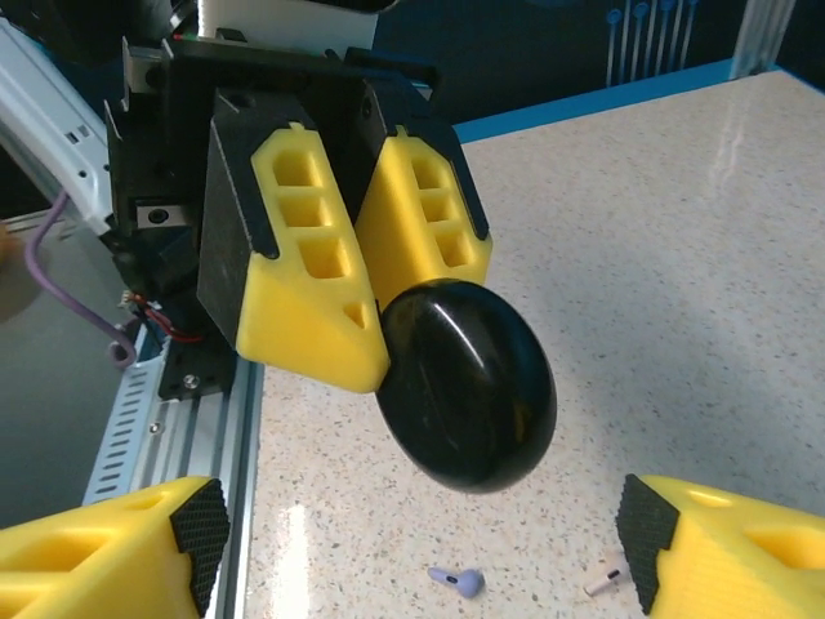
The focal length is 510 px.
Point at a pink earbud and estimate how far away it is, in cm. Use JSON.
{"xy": [601, 580], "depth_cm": 30.5}
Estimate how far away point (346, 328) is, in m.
0.110
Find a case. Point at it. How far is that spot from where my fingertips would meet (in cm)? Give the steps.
Where the fingertips would meet: at (421, 502), depth ≈ 9.3 cm
Case: at (467, 384), depth ≈ 9.9 cm
Ahead = object depth - fingertip depth = 9.9 - 9.3 = 0.6 cm
Right of the fingertips ≈ 0.9 cm
Down from the fingertips ≈ -2.1 cm
Total distance = √(ahead² + right² + down²) = √(0.6² + 0.9² + (-2.1)²) = 2.4 cm
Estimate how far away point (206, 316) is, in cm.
48.9
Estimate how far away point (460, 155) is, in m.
0.148
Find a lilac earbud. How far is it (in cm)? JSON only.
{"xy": [458, 582], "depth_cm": 31.4}
